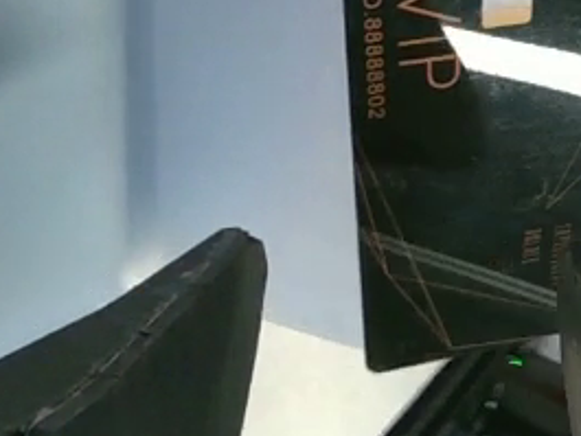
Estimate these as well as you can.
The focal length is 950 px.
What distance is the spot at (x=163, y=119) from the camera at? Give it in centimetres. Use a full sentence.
The depth of the spot at (x=163, y=119) is 21.1 centimetres.
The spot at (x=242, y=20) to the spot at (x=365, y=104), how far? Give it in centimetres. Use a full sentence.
The spot at (x=365, y=104) lies at a distance from the spot at (x=242, y=20) of about 4.7 centimetres.
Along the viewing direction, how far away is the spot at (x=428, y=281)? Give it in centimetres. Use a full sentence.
Measured from the camera, the spot at (x=428, y=281) is 17.1 centimetres away.
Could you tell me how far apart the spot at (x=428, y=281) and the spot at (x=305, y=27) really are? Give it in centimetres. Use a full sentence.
The estimated distance from the spot at (x=305, y=27) to the spot at (x=428, y=281) is 5.4 centimetres.
